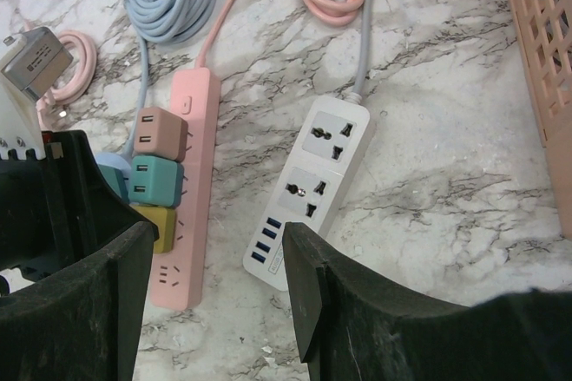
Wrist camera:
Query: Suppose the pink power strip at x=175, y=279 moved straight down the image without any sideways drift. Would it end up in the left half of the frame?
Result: yes
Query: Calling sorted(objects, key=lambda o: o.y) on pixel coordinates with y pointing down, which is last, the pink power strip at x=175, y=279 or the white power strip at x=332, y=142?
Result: the pink power strip
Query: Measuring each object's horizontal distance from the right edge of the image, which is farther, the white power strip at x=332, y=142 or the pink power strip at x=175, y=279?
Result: the pink power strip
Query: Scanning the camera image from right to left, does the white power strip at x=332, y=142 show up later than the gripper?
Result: no
